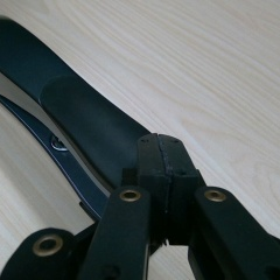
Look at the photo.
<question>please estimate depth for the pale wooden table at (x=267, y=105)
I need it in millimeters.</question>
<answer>about 256 mm</answer>
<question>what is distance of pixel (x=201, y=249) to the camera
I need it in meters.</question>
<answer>about 0.072 m</answer>
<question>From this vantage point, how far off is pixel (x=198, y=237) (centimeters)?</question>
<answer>about 7.4 cm</answer>
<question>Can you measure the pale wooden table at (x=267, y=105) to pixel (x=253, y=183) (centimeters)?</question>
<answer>about 8.8 cm</answer>
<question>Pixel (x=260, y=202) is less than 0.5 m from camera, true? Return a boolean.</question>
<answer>true</answer>
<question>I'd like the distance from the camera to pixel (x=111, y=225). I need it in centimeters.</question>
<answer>about 6.1 cm</answer>
